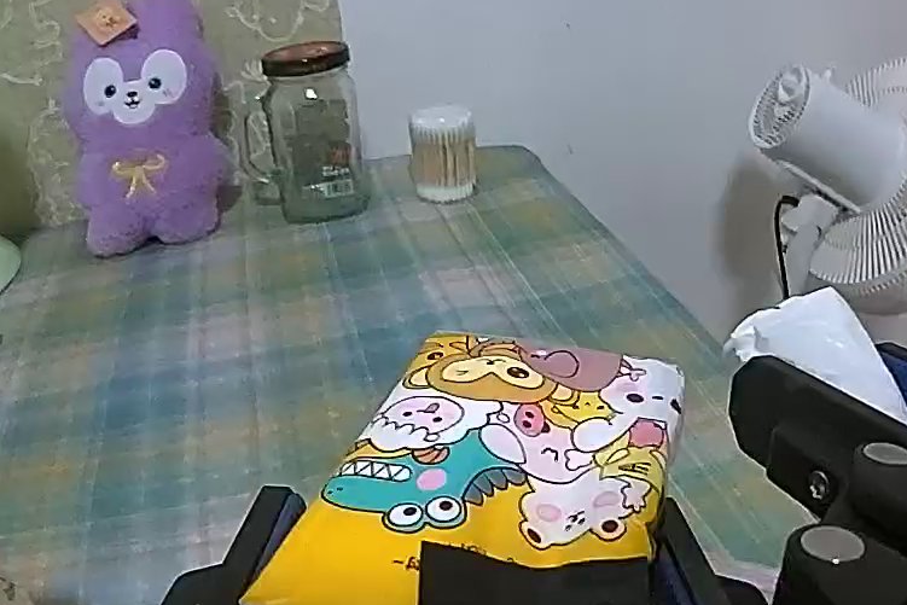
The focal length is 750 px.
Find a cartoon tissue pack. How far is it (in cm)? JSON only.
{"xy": [457, 599], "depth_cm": 8.5}
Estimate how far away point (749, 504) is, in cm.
32.5
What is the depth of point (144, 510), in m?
0.34
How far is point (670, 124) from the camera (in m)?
0.80
